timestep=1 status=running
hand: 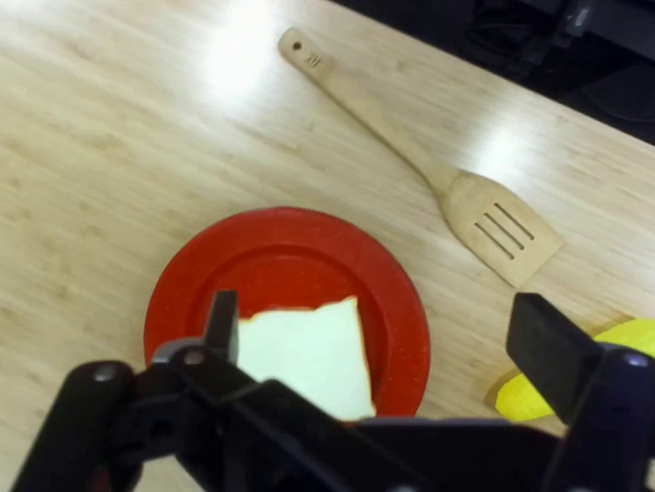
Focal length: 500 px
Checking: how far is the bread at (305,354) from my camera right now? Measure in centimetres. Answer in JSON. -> {"estimate_cm": 44.3}
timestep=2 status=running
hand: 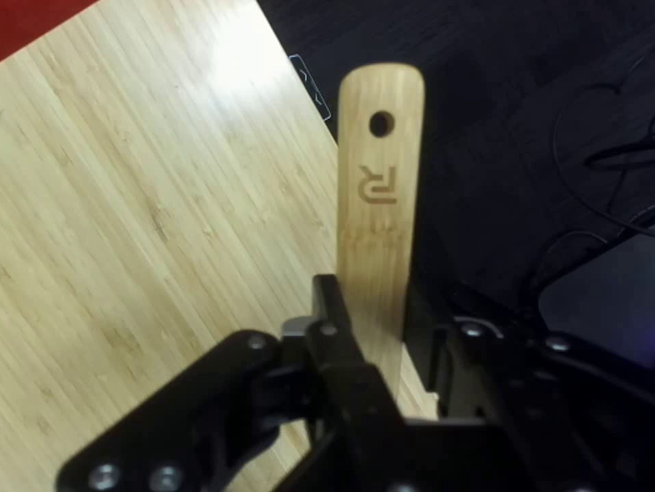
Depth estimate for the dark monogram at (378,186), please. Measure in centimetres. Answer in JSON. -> {"estimate_cm": 15.4}
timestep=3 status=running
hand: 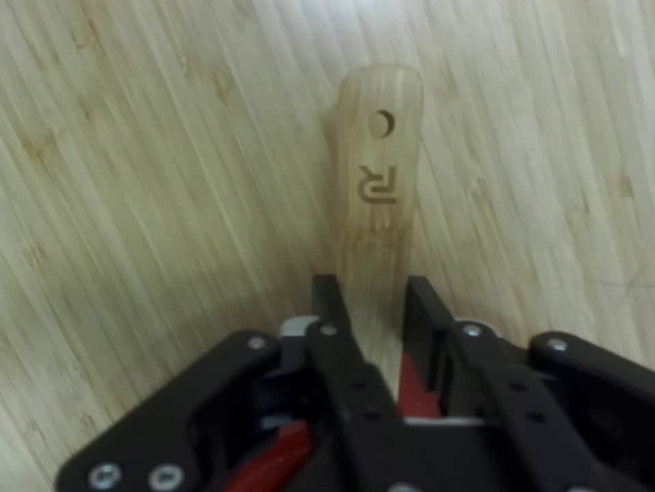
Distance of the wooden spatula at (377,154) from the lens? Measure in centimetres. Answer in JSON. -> {"estimate_cm": 14.8}
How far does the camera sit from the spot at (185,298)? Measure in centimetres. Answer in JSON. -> {"estimate_cm": 19.6}
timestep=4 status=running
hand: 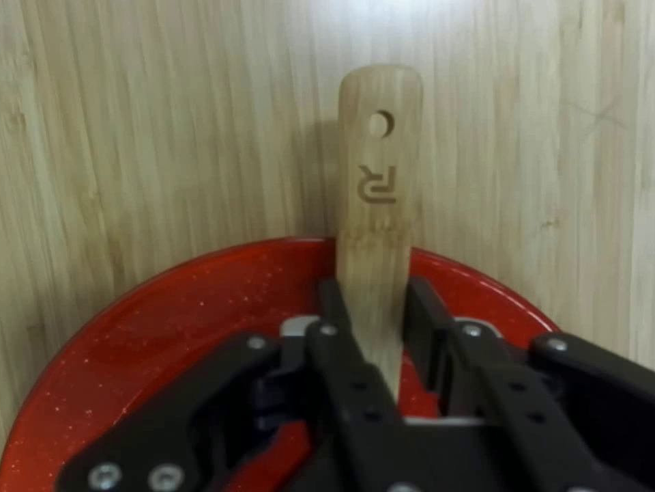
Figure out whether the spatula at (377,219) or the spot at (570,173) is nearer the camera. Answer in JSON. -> {"estimate": "spatula at (377,219)"}
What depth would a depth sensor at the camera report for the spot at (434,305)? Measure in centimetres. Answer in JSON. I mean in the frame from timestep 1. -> {"estimate_cm": 46.7}
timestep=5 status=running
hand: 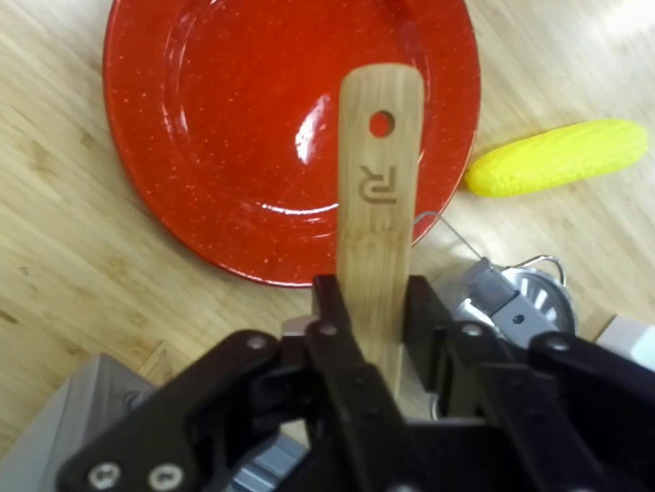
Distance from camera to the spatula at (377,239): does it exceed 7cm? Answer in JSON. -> {"estimate": true}
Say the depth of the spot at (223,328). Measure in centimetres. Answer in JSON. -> {"estimate_cm": 35.1}
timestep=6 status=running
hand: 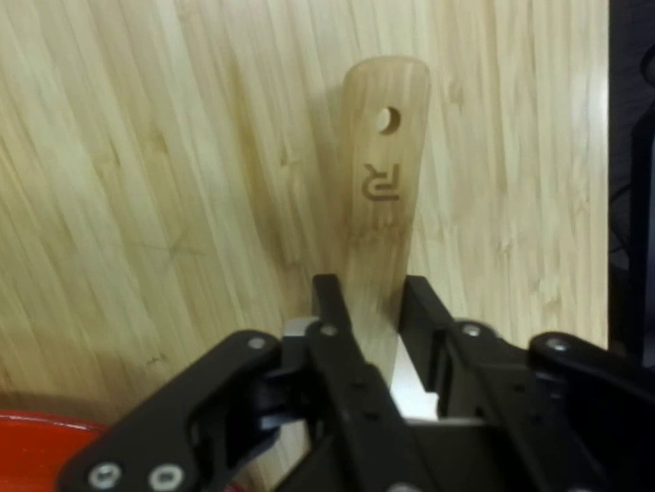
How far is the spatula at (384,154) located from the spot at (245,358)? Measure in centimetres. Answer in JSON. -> {"estimate_cm": 6.9}
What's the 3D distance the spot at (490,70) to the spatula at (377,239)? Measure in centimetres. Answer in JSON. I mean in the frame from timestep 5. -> {"estimate_cm": 30.0}
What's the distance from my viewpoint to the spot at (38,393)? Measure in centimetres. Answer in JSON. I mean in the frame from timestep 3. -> {"estimate_cm": 20.4}
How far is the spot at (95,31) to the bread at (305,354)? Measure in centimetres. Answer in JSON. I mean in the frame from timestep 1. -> {"estimate_cm": 35.4}
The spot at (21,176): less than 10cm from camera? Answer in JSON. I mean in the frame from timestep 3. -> {"estimate": false}
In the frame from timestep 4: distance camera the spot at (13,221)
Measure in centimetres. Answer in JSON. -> {"estimate_cm": 19.2}
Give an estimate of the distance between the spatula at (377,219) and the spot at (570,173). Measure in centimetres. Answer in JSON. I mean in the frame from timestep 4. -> {"estimate_cm": 9.9}
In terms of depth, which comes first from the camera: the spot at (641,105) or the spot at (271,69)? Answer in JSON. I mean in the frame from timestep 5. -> {"estimate": "spot at (271,69)"}
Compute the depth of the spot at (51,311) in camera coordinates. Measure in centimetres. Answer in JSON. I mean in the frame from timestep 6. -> {"estimate_cm": 16.8}
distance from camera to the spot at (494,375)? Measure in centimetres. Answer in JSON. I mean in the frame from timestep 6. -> {"estimate_cm": 10.4}
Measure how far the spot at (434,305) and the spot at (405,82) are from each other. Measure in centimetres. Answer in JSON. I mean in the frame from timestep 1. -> {"estimate_cm": 20.0}
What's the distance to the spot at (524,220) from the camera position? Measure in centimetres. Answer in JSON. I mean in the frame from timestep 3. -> {"estimate_cm": 19.3}
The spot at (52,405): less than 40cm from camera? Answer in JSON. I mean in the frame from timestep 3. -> {"estimate": true}
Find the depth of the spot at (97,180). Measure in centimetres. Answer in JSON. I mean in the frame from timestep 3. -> {"estimate_cm": 18.3}
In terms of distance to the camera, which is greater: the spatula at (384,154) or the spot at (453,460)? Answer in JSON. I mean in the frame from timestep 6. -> {"estimate": "spatula at (384,154)"}
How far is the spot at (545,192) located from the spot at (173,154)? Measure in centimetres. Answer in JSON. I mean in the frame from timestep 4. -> {"estimate_cm": 14.9}
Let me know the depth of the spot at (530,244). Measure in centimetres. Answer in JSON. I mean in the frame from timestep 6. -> {"estimate_cm": 20.3}
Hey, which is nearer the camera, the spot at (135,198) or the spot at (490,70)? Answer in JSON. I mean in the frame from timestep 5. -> {"estimate": "spot at (135,198)"}
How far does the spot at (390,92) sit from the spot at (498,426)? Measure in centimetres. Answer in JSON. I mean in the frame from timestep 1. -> {"estimate_cm": 38.5}
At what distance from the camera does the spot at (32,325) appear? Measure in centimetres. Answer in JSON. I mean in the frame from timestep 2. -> {"estimate_cm": 33.7}
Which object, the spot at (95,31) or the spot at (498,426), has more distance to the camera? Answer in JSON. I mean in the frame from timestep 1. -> {"estimate": "spot at (95,31)"}
